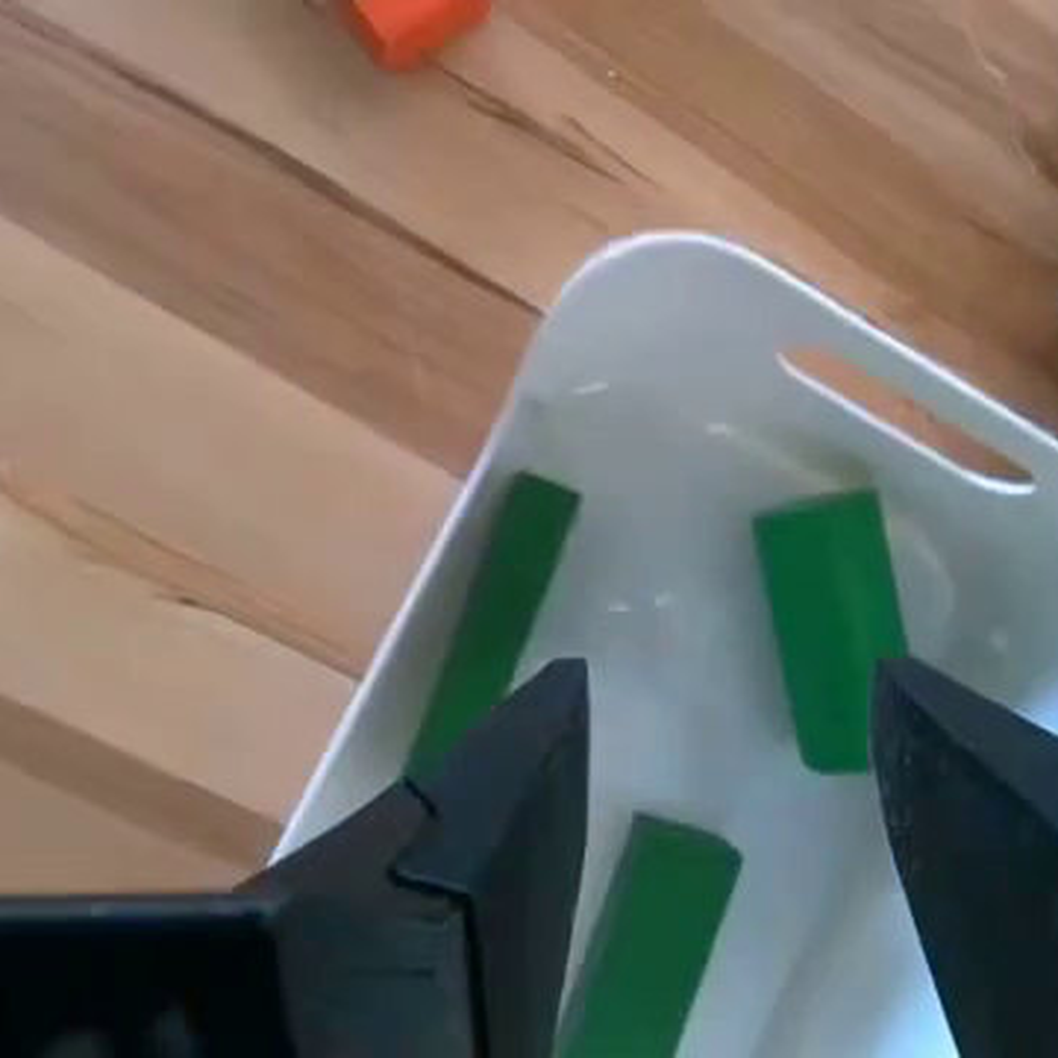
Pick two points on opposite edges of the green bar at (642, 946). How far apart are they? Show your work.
Physical span ≈ 2.7 cm
Opposite edges: (594, 930), (705, 968)
Span in pixels = √((705 − 594)² + (968 − 930)²) = 117 px
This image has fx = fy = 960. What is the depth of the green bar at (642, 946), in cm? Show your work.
Distance from the camera = focal length × physical span ÷ span in pixels = 960 × 2.7 ÷ 117 = 22.2 cm
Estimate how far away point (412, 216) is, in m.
0.218
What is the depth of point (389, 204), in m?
0.217
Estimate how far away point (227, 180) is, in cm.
20.9
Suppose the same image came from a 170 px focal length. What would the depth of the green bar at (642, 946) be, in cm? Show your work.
Distance from the camera = focal length × physical span ÷ span in pixels = 170 × 2.7 ÷ 117 = 3.9 cm
